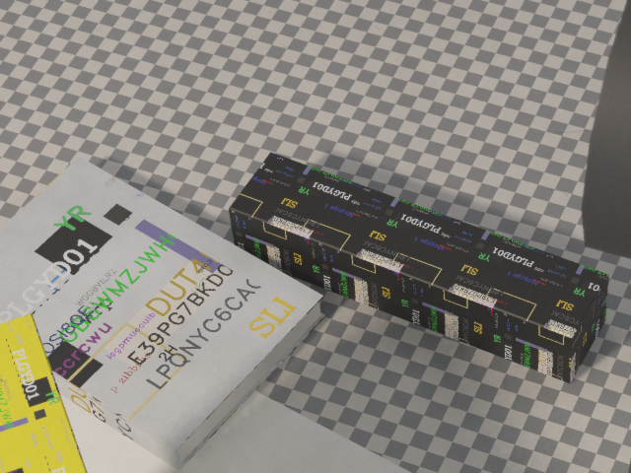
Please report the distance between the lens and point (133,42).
It's roughly 121.2 cm from the lens.

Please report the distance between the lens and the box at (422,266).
It's roughly 103.0 cm from the lens.

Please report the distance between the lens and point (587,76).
It's roughly 116.6 cm from the lens.

